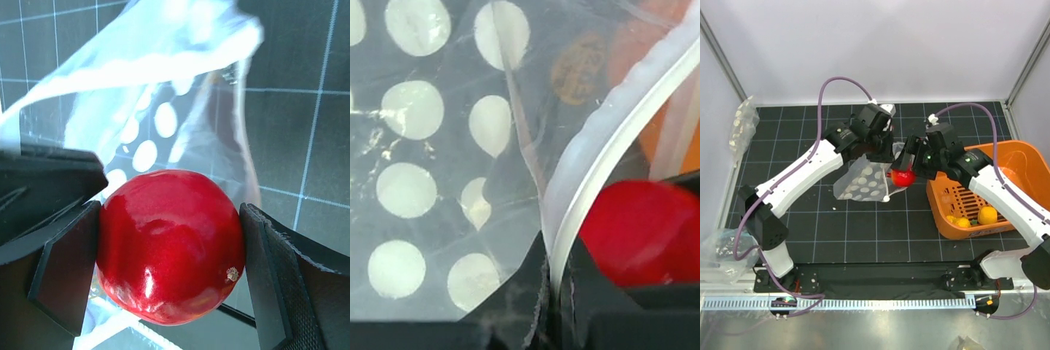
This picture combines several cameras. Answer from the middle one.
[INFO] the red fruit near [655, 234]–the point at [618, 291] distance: 6.9 centimetres
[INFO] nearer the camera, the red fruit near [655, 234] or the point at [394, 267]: the red fruit near [655, 234]
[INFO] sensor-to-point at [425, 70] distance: 34.5 centimetres
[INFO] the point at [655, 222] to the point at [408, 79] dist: 23.8 centimetres
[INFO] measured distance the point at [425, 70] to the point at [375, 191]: 9.4 centimetres
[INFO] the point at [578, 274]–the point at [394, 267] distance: 28.1 centimetres
